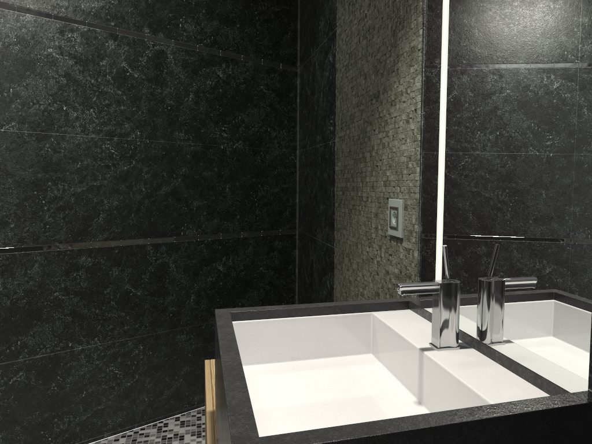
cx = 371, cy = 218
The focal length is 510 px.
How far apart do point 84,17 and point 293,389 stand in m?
2.31

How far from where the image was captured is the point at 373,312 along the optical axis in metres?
1.51

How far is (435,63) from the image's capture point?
1.38 m

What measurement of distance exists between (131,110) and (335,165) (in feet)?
3.83

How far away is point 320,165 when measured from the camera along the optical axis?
2.90 meters

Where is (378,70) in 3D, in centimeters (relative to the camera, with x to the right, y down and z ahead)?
(3, -57, 195)

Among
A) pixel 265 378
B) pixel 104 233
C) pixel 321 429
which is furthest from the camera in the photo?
pixel 104 233

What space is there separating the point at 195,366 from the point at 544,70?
2.83 m

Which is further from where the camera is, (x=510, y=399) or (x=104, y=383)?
(x=104, y=383)

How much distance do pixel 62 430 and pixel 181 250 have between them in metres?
1.09

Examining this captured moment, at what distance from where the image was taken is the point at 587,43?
84 cm

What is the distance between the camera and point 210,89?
3054mm

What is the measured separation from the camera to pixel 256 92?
10.8 feet

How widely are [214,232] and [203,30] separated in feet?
3.97

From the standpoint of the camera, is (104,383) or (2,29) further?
(104,383)

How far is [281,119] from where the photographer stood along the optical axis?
3434mm

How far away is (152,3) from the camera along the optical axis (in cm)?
278

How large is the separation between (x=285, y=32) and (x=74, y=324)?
7.21 feet

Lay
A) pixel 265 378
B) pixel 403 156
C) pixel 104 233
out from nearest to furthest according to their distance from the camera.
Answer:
1. pixel 265 378
2. pixel 403 156
3. pixel 104 233

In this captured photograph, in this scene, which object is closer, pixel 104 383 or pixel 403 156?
pixel 403 156

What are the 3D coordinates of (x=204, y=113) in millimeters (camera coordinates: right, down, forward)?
(-1005, -629, 3035)

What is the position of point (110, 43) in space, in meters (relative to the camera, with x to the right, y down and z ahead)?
(-1.37, -0.91, 2.64)

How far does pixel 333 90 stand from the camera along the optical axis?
2613 millimetres
